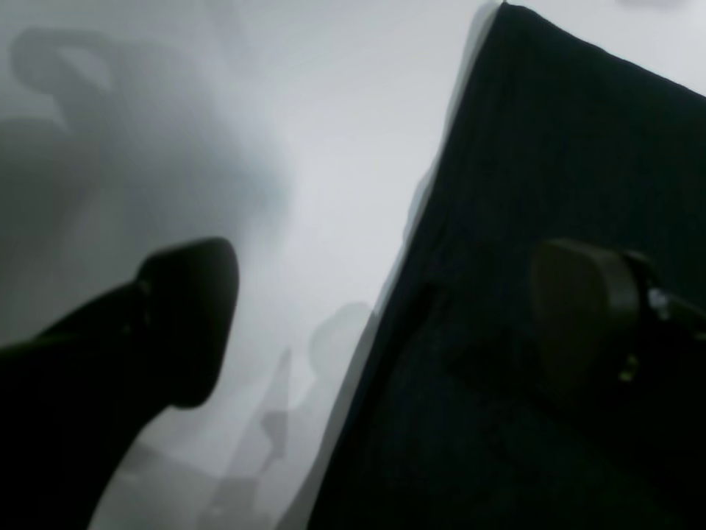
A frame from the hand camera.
What depth does the camera see the cloth seen at 610,146 at in cm? Format: JSON
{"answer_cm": 22}
What depth does the camera see the surface at 84,235 at in cm? Format: JSON
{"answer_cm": 21}
What depth does the camera see the surface at 312,33 at in cm? Format: JSON
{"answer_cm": 23}
What depth does the camera see the surface at 496,126 at in cm? Format: JSON
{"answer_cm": 22}
What depth does the camera see the surface at 177,132 at in cm? Format: JSON
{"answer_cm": 22}
What depth does the camera see the surface at 534,95 at in cm? Format: JSON
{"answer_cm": 22}
